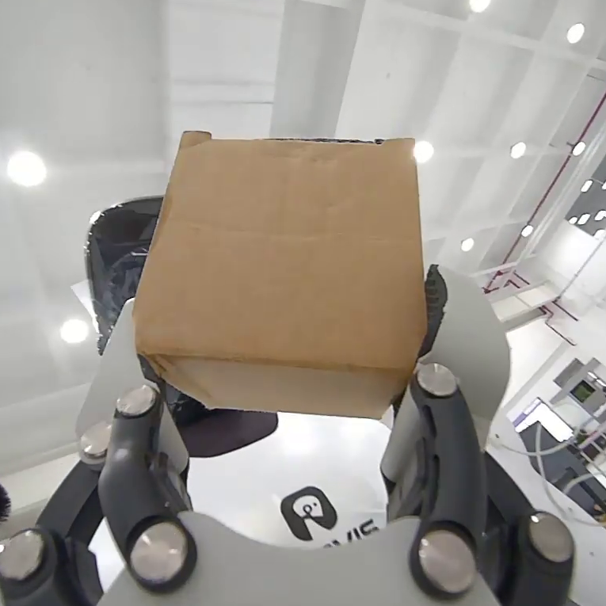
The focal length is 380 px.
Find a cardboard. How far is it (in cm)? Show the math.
Pixel: (282, 289)
Edge pixels: (143, 270), (423, 279)
Apparent size = sqrt((423 - 143)^2 + (279 - 270)^2) = 280 px
Physical size: about 7.8 cm
Depth = focal length * physical size / apparent size = 380 * 7.8 / 280 = 10.6 cm
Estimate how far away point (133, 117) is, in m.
3.51
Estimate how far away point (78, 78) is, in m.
3.15
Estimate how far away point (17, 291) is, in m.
3.60
